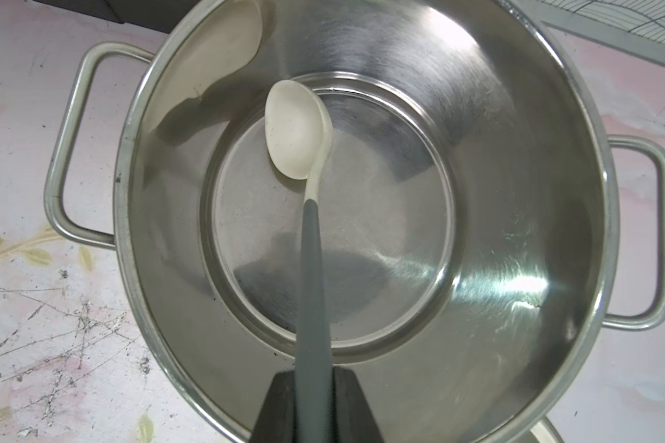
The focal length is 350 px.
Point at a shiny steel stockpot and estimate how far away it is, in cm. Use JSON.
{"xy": [492, 100], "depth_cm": 25.6}
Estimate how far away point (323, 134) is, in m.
0.28
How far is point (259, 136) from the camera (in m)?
0.35
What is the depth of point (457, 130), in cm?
31.8
